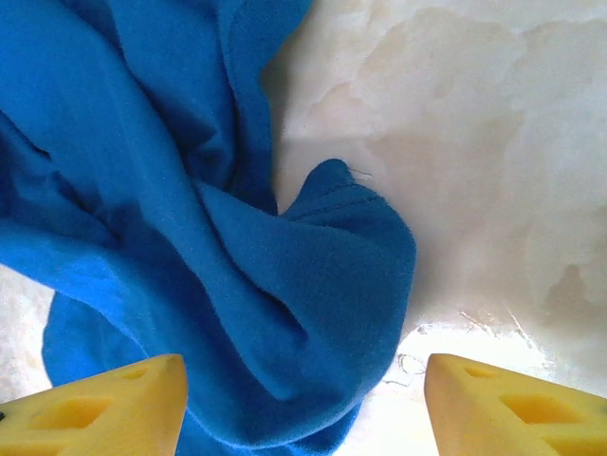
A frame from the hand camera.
which nearer pixel <106, 191> or the shirt at <191, 190>: the shirt at <191, 190>
depth reading for pixel <459, 185>: 0.11 metres
pixel <380, 403> depth from viewpoint: 0.14 metres
depth of pixel <199, 370>: 0.13 metres
camera distance difference pixel <199, 31> vs pixel <279, 371>: 0.02 metres
pixel <455, 256> depth value: 0.12 metres
